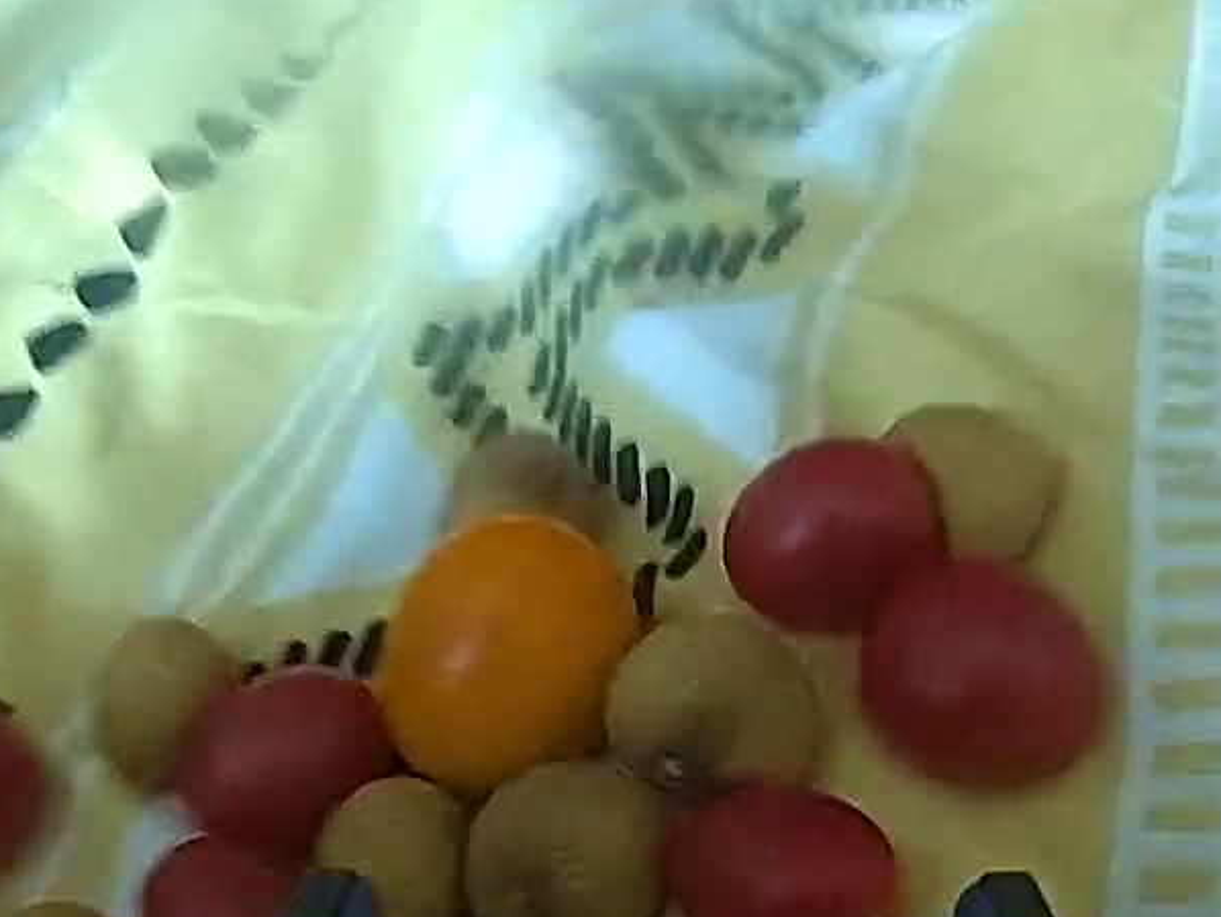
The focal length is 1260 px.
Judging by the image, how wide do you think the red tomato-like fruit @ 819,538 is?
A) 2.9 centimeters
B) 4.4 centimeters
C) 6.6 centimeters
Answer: A) 2.9 centimeters
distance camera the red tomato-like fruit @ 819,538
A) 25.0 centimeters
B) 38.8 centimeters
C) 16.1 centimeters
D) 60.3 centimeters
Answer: C) 16.1 centimeters
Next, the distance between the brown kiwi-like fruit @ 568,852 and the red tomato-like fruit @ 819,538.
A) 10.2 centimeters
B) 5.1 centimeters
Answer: B) 5.1 centimeters
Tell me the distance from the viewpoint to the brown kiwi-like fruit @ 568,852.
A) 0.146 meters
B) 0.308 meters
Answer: A) 0.146 meters
